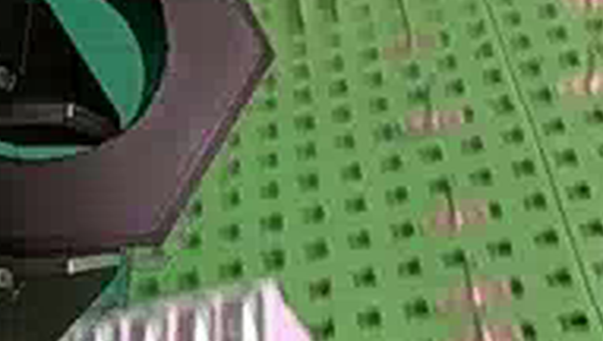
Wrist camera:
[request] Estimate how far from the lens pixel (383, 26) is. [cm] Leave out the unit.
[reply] 97.4
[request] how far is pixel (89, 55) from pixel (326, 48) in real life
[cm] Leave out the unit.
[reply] 31.4
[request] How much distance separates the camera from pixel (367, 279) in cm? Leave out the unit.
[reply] 74.1
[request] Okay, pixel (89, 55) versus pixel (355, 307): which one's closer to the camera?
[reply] pixel (355, 307)
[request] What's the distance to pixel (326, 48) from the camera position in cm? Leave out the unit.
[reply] 98.0
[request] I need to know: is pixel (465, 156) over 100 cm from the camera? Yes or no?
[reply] No
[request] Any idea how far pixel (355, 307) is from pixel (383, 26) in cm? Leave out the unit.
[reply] 44.1
